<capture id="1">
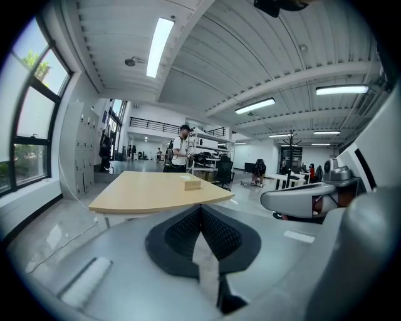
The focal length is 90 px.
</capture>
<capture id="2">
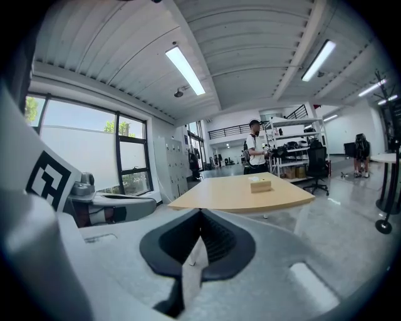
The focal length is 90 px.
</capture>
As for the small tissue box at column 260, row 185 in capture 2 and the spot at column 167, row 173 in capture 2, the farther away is the spot at column 167, row 173 in capture 2.
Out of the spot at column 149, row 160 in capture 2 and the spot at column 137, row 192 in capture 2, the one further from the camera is the spot at column 149, row 160 in capture 2.
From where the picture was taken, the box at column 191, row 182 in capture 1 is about 0.77m away.
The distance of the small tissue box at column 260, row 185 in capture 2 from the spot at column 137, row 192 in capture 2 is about 2.70m.
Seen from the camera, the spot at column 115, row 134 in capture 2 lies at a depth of 1.65m.
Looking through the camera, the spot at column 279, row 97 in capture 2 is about 2.20m away.
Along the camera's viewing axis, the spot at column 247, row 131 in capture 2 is 4.57m out.
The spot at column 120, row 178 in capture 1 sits 0.76m from the camera.
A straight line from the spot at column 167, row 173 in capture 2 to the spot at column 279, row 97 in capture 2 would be 4.16m long.
